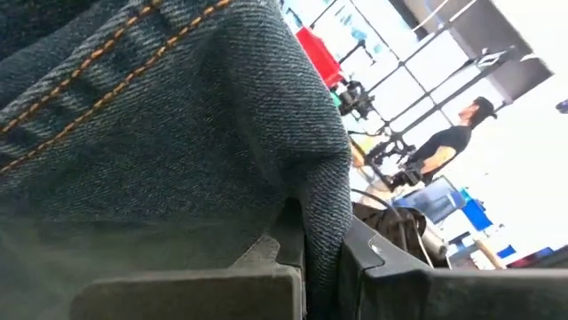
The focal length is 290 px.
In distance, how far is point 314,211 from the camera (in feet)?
0.273

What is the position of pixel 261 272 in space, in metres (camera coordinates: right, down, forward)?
(-0.003, 0.014, 0.036)

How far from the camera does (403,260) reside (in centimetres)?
6.2

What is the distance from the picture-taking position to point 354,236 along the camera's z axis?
7.4 cm

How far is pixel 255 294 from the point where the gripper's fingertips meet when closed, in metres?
0.076

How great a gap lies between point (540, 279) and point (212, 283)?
40 millimetres

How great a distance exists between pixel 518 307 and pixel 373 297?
0.022m

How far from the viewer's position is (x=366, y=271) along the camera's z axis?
0.186ft

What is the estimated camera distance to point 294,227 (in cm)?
8.0

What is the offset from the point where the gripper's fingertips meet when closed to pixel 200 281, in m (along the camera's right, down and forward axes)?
(-0.021, -0.005, -0.075)

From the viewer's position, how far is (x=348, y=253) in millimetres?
66

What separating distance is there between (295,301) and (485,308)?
0.024 meters

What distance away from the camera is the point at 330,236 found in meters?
0.076

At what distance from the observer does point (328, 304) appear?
0.077 metres

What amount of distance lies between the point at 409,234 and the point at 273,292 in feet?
1.304

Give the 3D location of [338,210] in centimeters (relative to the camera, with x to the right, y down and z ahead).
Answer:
(1.5, 1.4, 8.2)

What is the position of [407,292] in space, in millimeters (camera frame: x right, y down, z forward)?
(17, 18, 39)

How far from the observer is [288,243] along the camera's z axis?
0.070 m
